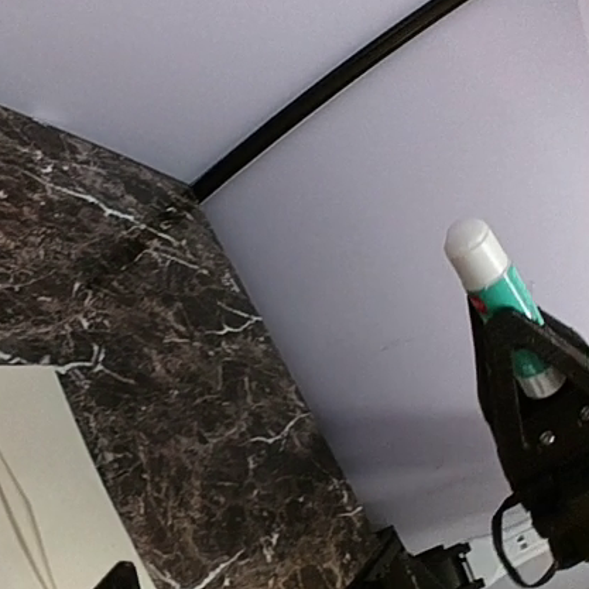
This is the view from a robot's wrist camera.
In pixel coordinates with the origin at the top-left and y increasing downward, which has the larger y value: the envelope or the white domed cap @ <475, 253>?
The envelope

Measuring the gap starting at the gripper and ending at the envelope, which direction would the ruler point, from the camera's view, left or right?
Left

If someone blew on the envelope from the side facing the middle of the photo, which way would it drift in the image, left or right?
Left

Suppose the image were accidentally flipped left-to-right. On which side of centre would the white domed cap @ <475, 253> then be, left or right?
Left

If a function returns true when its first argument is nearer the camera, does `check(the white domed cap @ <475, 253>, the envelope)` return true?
Yes

